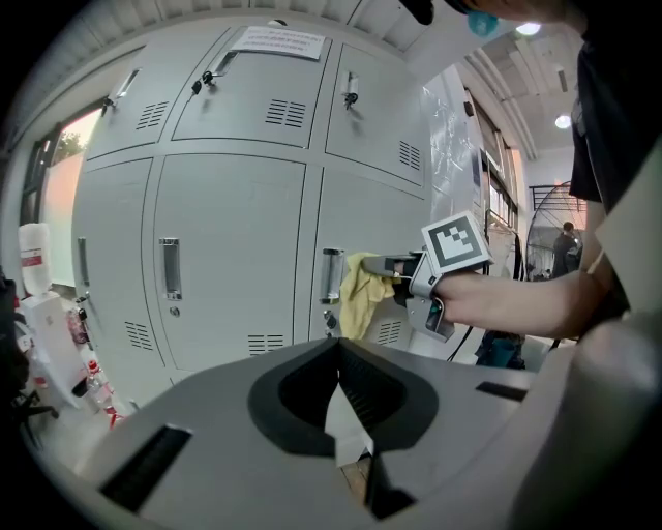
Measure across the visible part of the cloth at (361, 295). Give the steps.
Physical size ≈ 9.1 cm
Opposite edges: (340, 295), (391, 297)
Size in pixels = sqrt((391 - 340)^2 + (297 - 295)^2) = 51 px
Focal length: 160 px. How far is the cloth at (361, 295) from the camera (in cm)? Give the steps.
Depth = focal length * physical size / size in pixels = 160 * 9.1 / 51 = 28.5 cm
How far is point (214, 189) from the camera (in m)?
0.20
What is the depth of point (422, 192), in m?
0.34
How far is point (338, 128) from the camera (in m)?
0.25
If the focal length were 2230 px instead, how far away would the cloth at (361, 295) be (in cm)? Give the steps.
Depth = focal length * physical size / size in pixels = 2230 * 9.1 / 51 = 397.9 cm
